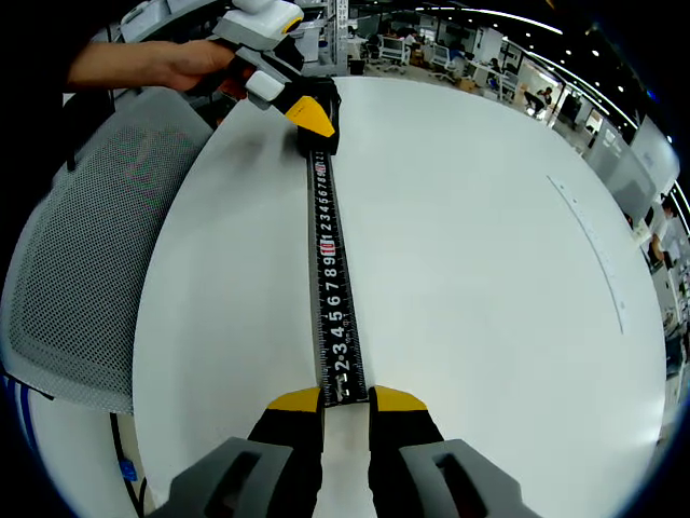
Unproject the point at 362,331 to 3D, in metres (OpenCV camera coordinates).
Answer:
(0.009, 0.036, 0.142)

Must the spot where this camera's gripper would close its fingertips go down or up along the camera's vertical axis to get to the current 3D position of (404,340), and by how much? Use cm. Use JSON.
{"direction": "up", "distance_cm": 2.0}

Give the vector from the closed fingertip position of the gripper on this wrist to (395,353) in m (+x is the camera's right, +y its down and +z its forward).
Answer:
(0.026, -0.013, 0.010)

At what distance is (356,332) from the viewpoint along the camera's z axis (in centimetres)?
12.7

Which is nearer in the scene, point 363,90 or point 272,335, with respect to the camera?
point 272,335

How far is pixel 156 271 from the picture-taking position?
0.16m

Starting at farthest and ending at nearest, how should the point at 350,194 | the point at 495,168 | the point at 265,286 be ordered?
the point at 495,168 > the point at 350,194 > the point at 265,286

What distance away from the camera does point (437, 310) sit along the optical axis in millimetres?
149

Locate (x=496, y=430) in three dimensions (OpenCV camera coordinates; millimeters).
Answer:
(104, 108, 107)

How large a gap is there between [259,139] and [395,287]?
271mm

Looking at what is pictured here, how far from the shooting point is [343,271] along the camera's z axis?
15.1 cm

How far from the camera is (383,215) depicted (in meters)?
0.19

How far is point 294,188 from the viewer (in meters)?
0.20

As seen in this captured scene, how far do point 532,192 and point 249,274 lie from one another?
0.35m

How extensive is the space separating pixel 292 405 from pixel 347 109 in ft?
1.31

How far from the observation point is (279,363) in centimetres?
13.2

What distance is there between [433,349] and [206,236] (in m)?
0.21

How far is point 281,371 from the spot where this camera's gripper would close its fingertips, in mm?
45

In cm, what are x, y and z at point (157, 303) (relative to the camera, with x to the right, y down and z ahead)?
(-16.4, 2.4, 14.6)

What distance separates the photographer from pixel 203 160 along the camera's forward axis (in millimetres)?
246

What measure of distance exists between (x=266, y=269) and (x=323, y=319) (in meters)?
0.07

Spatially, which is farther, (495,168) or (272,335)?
(495,168)

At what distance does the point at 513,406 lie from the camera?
114 mm

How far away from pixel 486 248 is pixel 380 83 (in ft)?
1.69

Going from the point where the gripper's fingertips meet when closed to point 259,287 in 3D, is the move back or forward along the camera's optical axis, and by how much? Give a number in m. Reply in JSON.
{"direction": "forward", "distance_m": 0.030}

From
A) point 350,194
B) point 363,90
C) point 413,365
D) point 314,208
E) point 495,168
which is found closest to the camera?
point 413,365
